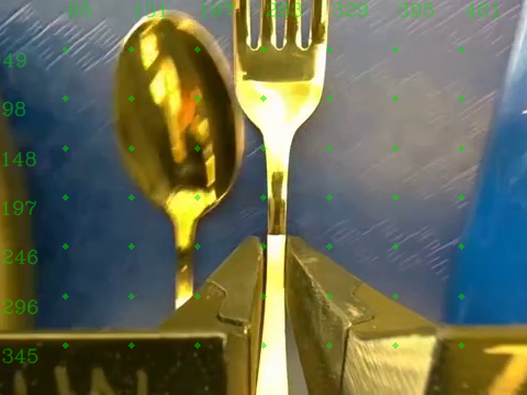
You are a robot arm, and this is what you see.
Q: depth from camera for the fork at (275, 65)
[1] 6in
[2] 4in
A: [2] 4in
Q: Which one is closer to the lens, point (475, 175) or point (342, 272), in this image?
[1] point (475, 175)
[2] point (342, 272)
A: [2] point (342, 272)
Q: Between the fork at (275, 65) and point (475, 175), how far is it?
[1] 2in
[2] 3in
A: [2] 3in
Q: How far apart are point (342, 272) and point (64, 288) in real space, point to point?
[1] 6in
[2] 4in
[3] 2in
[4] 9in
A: [2] 4in
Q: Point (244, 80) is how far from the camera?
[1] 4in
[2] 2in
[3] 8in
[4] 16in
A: [1] 4in
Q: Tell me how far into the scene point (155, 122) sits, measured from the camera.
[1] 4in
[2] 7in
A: [1] 4in
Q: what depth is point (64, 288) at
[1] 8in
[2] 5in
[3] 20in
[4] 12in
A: [2] 5in
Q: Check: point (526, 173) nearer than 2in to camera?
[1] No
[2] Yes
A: [1] No
